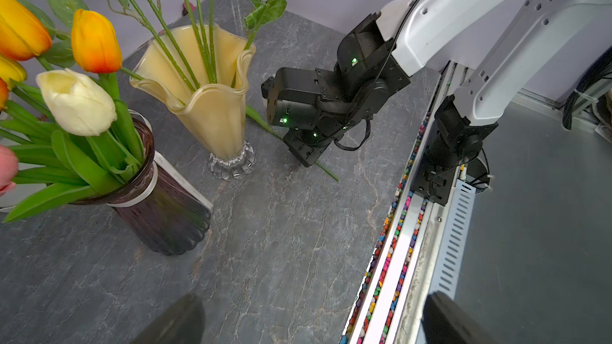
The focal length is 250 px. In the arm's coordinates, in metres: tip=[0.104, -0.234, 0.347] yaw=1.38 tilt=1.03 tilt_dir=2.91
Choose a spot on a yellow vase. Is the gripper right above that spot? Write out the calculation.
Yellow vase: at (211, 109)
Going straight down, the gripper lands at: (295, 326)
Gap right in the image ≈ -0.112 m
Gap up in the image ≈ 0.212 m
Image right, in the arm's axes = (cos(yaw), sin(yaw)) = (cos(1.38), sin(1.38)) = (0.190, 0.982)
Image up, in the arm's axes = (-sin(yaw), cos(yaw)) = (-0.982, 0.190)
Move = gap right · image right + gap up · image up = -0.112 · (0.190, 0.982) + 0.212 · (-0.982, 0.190) = (-0.229, -0.070) m
Target = tip + move = (0.104, -0.234) + (-0.229, -0.070) = (-0.125, -0.304) m
Distance to move = √((-0.229)² + (-0.070)²) = 0.239 m
Lined up (within 0.02 m)? 0.239 ≥ 0.02, so no
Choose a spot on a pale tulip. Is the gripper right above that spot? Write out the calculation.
Pale tulip: at (80, 104)
Going straight down, the gripper lands at: (295, 326)
Gap right in the image ≈ -0.140 m
Gap up in the image ≈ 0.104 m
Image right, in the arm's axes = (cos(yaw), sin(yaw)) = (cos(1.38), sin(1.38)) = (0.190, 0.982)
Image up, in the arm's axes = (-sin(yaw), cos(yaw)) = (-0.982, 0.190)
Move = gap right · image right + gap up · image up = -0.140 · (0.190, 0.982) + 0.104 · (-0.982, 0.190) = (-0.129, -0.118) m
Target = tip + move = (0.104, -0.234) + (-0.129, -0.118) = (-0.025, -0.352) m
Distance to move = √((-0.129)² + (-0.118)²) = 0.175 m
Lined up (within 0.02 m)? 0.175 ≥ 0.02, so no
